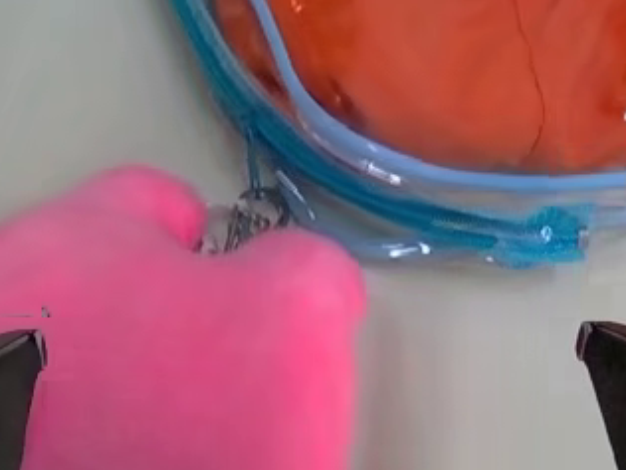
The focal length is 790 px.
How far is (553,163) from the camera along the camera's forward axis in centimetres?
19.7

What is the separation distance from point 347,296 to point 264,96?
2.43 inches

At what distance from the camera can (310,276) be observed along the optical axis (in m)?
0.15

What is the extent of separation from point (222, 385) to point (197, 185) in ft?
0.26

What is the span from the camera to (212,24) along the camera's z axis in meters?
0.20

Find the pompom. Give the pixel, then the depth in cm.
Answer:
[135, 425], 13.0 cm

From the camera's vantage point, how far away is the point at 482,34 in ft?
0.66

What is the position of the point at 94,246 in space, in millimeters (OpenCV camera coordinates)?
(-43, 2, 153)

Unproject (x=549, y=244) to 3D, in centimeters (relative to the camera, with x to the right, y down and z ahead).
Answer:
(5.8, 0.3, 19.4)

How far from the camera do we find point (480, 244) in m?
0.19

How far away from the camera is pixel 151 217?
0.17 metres

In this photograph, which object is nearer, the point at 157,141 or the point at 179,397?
the point at 179,397

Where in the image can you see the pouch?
(315, 137)

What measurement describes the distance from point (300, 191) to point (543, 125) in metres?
0.06

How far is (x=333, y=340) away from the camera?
0.481 feet

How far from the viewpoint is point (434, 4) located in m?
0.20

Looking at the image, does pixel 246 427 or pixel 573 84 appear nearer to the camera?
pixel 246 427

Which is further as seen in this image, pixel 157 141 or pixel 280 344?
pixel 157 141
